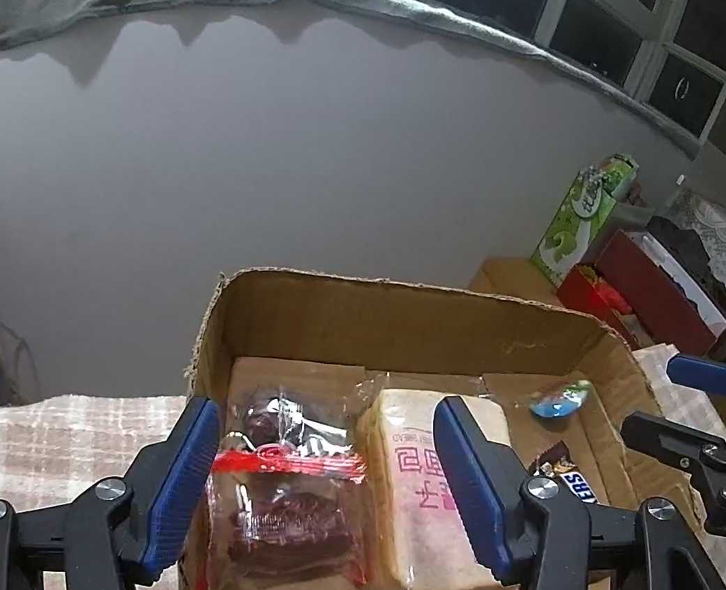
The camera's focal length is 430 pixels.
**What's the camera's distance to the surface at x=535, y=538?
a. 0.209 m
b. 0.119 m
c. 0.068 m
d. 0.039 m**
c. 0.068 m

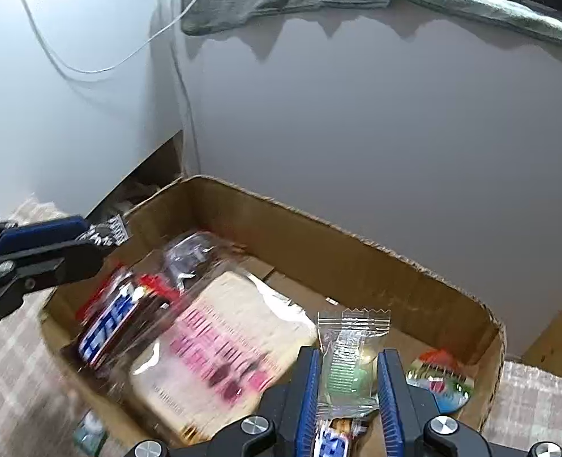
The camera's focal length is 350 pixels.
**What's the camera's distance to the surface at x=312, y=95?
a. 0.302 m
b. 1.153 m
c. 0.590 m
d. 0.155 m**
c. 0.590 m

